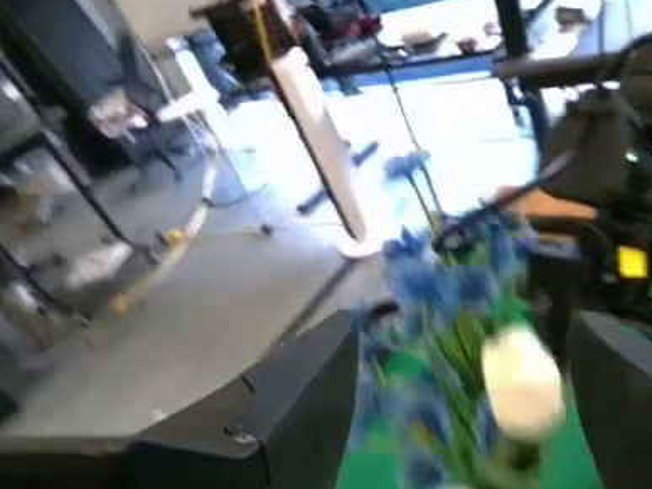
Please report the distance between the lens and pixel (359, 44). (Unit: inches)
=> 99.0 inches
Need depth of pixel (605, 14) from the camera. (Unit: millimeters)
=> 962 millimeters
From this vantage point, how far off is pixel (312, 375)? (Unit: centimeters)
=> 8.0 centimeters
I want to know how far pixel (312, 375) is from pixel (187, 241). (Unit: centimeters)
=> 382.0 centimeters
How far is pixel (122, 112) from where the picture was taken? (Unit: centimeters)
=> 461.1 centimeters
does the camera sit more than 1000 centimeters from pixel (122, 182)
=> no
